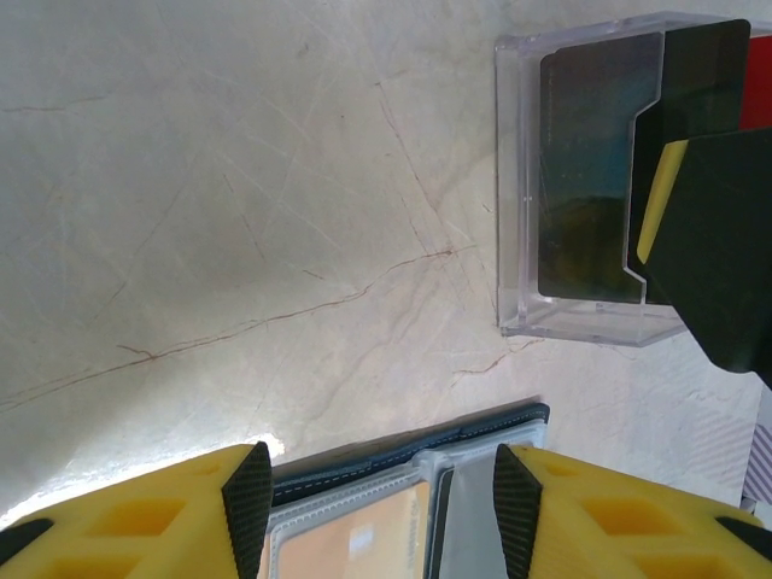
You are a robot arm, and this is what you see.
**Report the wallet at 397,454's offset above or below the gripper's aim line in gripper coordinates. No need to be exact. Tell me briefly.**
Go 4 centimetres down.

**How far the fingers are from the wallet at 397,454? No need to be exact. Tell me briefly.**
Around 7 centimetres, I'd say.

